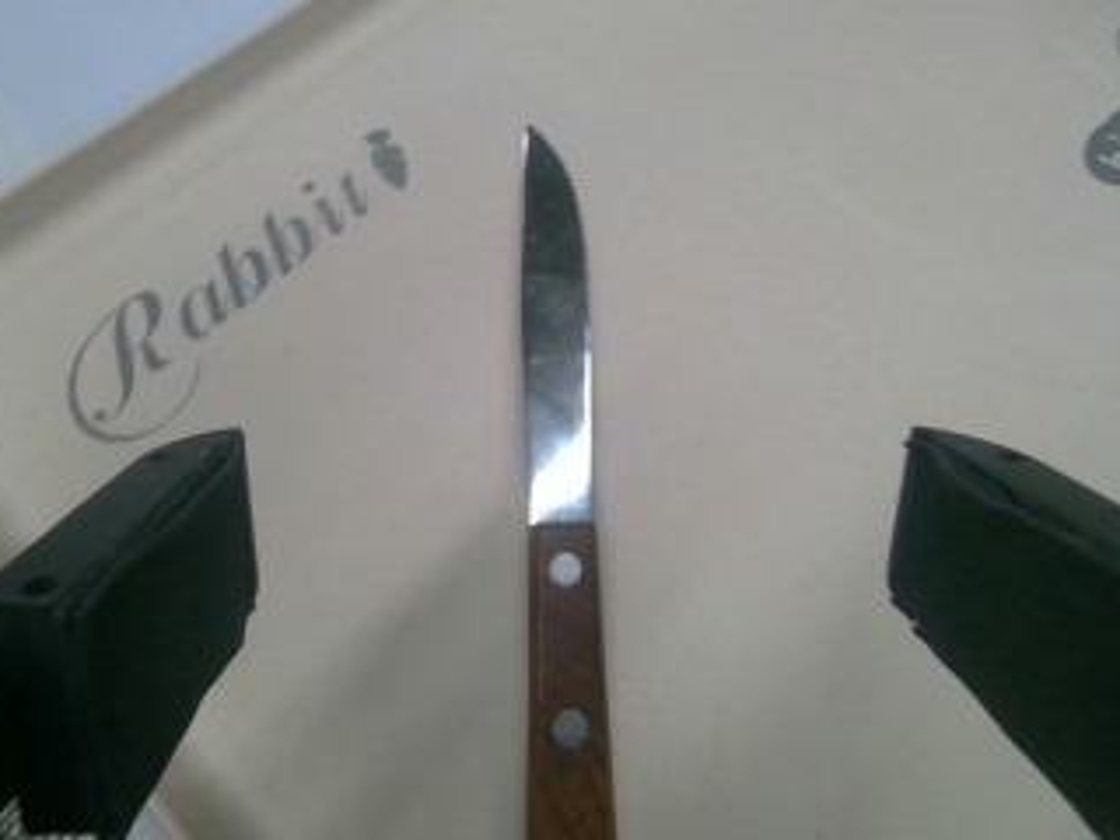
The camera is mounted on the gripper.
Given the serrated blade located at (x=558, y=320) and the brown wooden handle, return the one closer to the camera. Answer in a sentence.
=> Checking the serrated blade located at (x=558, y=320) against the brown wooden handle, the one with less depth is the brown wooden handle.
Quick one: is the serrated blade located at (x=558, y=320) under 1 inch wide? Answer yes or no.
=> yes
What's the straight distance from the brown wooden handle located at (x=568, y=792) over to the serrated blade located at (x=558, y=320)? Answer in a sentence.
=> The distance from the brown wooden handle located at (x=568, y=792) to the serrated blade located at (x=558, y=320) is 3.8 inches.
